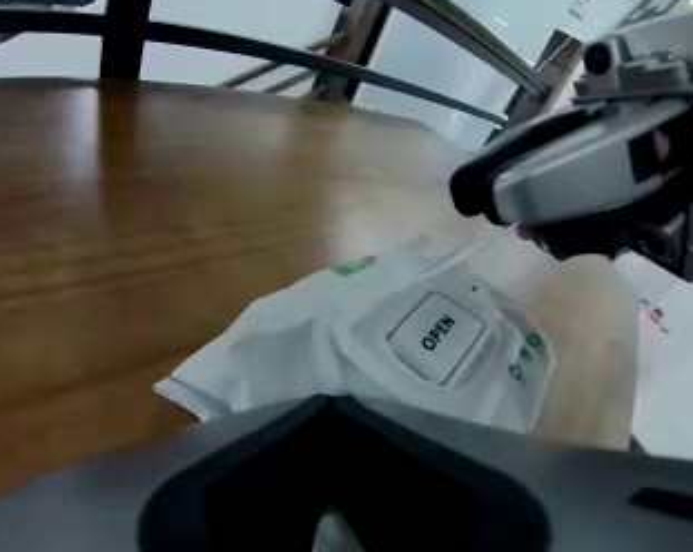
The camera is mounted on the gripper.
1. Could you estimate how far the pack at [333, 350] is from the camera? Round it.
The depth of the pack at [333, 350] is 13cm.
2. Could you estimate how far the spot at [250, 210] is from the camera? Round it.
The depth of the spot at [250, 210] is 24cm.
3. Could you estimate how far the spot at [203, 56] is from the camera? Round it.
The depth of the spot at [203, 56] is 159cm.
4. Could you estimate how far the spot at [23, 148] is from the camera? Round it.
The depth of the spot at [23, 148] is 18cm.
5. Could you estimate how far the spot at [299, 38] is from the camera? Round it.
The depth of the spot at [299, 38] is 194cm.
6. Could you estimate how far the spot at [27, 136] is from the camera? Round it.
The depth of the spot at [27, 136] is 19cm.
